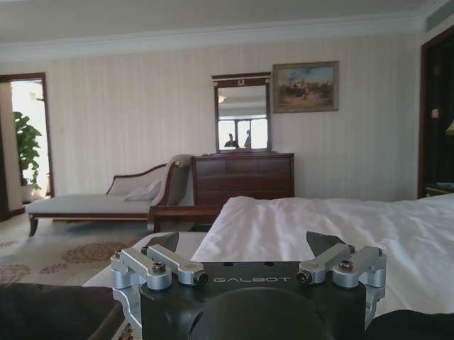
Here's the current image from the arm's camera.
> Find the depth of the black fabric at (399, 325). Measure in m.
approx. 0.44m
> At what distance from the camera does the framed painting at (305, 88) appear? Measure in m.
approx. 3.43m
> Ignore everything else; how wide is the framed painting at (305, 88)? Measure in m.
approx. 0.78m
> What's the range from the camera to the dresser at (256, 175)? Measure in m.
approx. 3.10m
